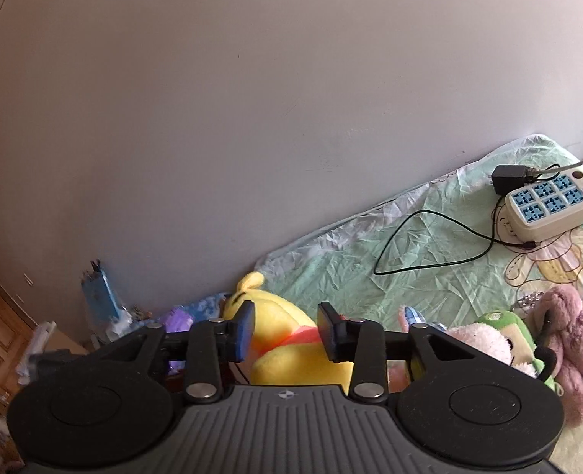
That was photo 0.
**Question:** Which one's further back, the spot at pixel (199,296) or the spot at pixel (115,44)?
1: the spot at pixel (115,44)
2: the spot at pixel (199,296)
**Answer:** 2

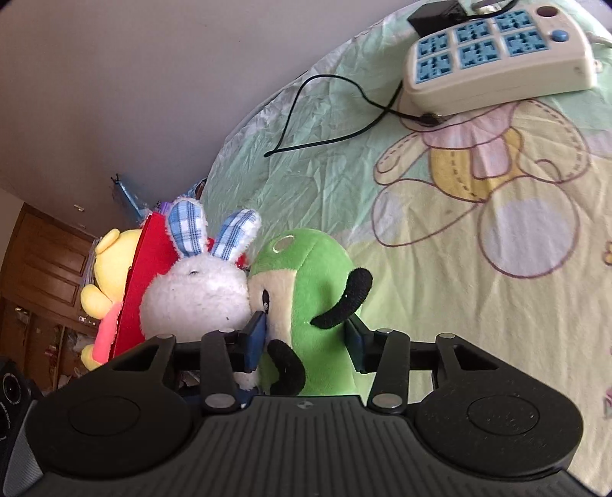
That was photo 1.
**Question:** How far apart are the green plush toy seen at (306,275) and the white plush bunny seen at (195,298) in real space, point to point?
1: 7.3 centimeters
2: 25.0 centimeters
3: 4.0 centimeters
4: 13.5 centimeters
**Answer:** 1

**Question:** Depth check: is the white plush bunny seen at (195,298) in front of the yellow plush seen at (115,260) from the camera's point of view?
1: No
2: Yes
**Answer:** 2

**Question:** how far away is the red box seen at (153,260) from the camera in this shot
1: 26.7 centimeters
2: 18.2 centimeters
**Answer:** 1

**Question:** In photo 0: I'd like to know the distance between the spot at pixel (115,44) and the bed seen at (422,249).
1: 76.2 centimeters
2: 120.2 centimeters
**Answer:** 1

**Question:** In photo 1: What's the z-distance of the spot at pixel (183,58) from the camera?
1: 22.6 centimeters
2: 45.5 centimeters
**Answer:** 2

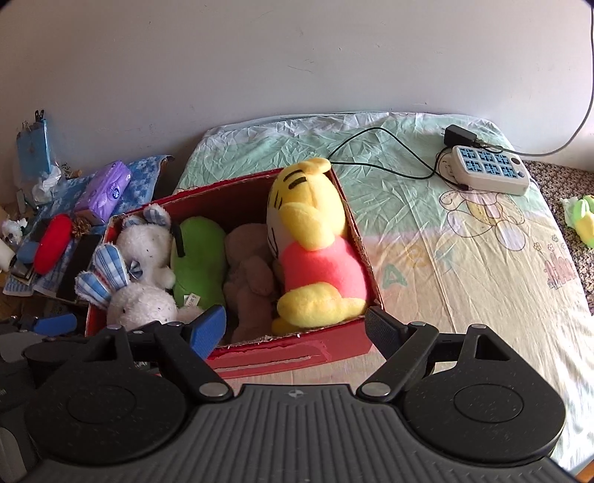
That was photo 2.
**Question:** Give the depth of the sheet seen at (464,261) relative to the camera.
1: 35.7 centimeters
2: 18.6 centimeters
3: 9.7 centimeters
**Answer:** 1

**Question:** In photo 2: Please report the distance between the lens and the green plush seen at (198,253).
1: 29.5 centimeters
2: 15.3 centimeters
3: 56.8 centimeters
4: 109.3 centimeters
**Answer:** 1

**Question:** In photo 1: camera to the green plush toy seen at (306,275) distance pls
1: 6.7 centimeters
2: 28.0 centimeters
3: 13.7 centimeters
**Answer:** 3

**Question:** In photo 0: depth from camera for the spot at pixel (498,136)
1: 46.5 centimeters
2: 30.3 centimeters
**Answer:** 1

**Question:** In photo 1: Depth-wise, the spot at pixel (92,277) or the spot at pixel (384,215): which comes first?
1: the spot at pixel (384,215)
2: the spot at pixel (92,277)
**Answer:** 1

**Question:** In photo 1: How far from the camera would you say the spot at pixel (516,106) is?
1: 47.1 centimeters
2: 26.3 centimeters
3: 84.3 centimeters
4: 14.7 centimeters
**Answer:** 4

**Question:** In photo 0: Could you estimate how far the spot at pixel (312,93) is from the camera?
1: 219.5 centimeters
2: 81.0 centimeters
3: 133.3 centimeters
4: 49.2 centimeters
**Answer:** 4

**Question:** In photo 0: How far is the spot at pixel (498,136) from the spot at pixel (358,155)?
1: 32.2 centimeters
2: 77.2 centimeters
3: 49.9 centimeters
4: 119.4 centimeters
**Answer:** 1

